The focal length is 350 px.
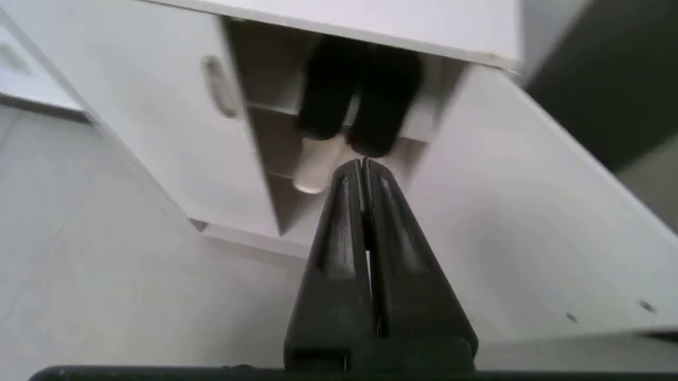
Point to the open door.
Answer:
(531,221)

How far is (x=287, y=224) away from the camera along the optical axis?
0.971m

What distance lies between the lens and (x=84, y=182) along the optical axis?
1.133 metres

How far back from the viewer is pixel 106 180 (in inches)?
44.51

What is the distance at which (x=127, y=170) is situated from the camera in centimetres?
113.4

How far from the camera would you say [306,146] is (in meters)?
0.755

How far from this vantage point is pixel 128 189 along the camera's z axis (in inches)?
44.29
